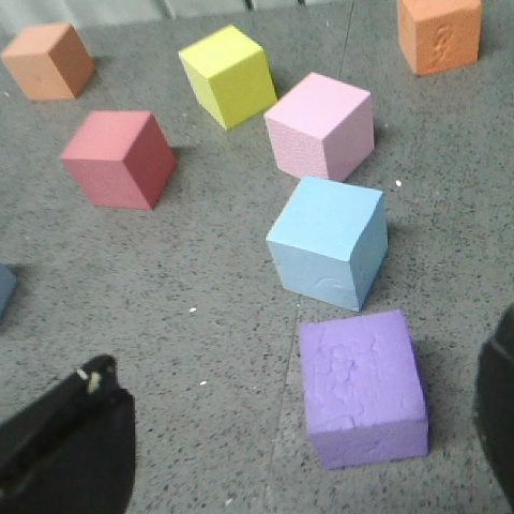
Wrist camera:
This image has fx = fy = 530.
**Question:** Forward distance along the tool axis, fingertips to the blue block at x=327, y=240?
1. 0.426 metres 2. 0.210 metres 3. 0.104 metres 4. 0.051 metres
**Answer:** 2.

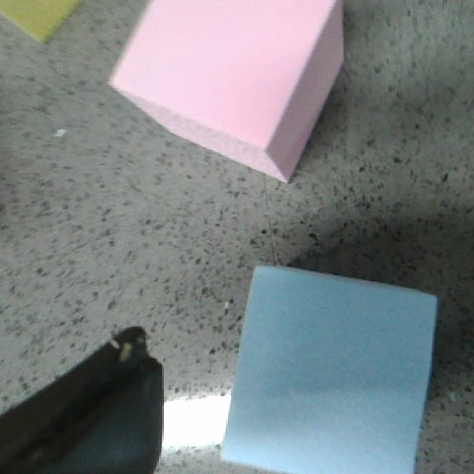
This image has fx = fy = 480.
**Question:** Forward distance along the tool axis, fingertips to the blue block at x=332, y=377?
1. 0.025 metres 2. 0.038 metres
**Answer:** 1.

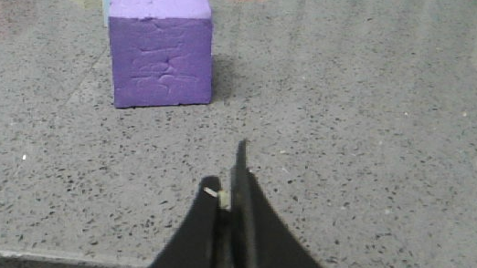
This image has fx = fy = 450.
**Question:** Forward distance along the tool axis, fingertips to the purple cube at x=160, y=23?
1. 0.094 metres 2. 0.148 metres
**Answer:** 2.

